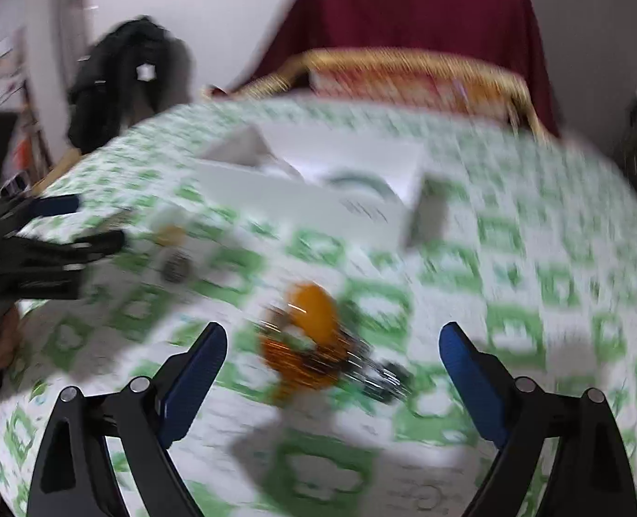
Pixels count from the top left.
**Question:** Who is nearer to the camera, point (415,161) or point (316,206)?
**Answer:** Point (316,206) is closest.

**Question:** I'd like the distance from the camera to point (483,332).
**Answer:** Close to 0.142m.

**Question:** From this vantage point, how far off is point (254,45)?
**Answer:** Roughly 0.703m.

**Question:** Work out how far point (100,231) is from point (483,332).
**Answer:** ~0.331m

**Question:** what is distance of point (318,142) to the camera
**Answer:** Around 0.254m.

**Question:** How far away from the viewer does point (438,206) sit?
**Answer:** It's 0.228m away.

